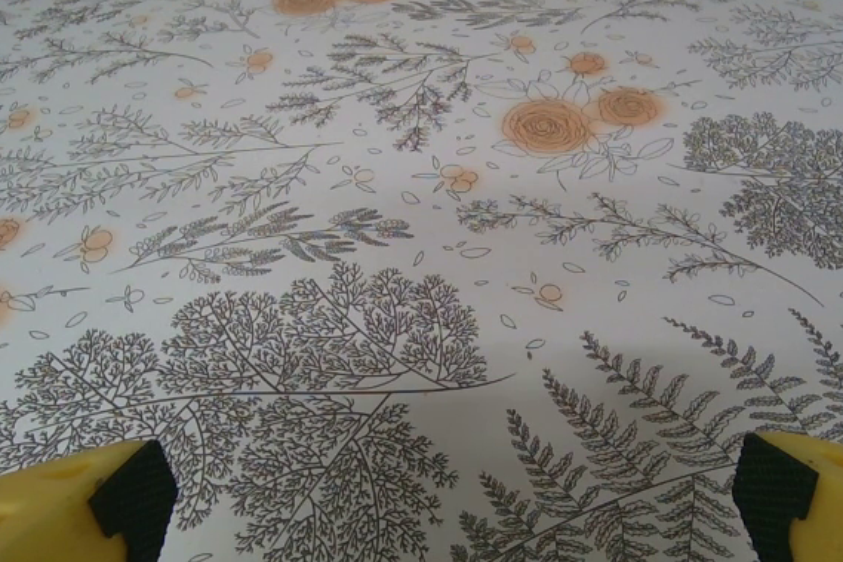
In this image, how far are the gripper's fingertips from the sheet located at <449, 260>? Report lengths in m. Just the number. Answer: 0.125
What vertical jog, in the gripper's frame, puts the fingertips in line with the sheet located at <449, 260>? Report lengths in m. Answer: 0.025 down
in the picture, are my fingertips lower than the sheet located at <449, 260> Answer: yes
